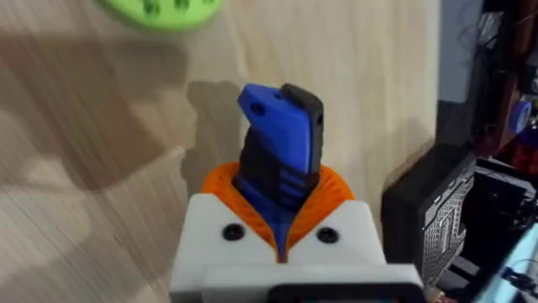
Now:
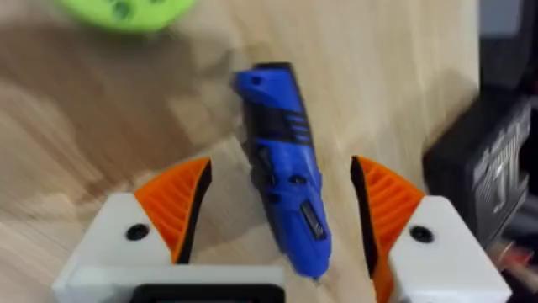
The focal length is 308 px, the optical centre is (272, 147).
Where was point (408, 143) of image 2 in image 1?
[372, 179]
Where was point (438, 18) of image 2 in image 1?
[411, 70]
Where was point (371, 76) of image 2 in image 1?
[351, 108]
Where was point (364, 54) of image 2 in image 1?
[348, 86]
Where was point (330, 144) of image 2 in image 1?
hidden
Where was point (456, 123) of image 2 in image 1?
[413, 168]
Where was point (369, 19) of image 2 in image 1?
[357, 56]
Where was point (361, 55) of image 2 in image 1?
[345, 86]
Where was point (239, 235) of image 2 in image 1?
hidden
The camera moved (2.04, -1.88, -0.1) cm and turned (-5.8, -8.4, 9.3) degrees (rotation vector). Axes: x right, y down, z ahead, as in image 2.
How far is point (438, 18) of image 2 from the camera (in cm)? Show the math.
Same point in image 1: (411, 70)
Lens distortion: small
Corrected for the turn = (411, 70) rotated by (5.8, 8.4, -9.3) degrees = (457, 0)
Parallax in x = 457 - 438 = 19 px
Pixels from centre = 457 - 272 = 185 px
Depth = (focal length * move right - pixels from centre * move ahead) / parallax = (308 * 2.04 - 185 * (-0.1)) / 19 = (628.32 - (-18.5)) / 19 = 646.82 / 19 = 34.0 cm
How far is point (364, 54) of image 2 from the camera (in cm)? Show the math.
Same point in image 1: (348, 86)
Lens distortion: small
Corrected for the turn = (348, 86) rotated by (5.8, 8.4, -9.3) degrees = (386, 33)
Parallax in x = 386 - 364 = 22 px
Pixels from centre = 386 - 272 = 114 px
Depth = (focal length * move right - pixels from centre * move ahead) / parallax = (308 * 2.04 - 114 * (-0.1)) / 22 = (628.32 - (-11.4)) / 22 = 639.72 / 22 = 29.1 cm
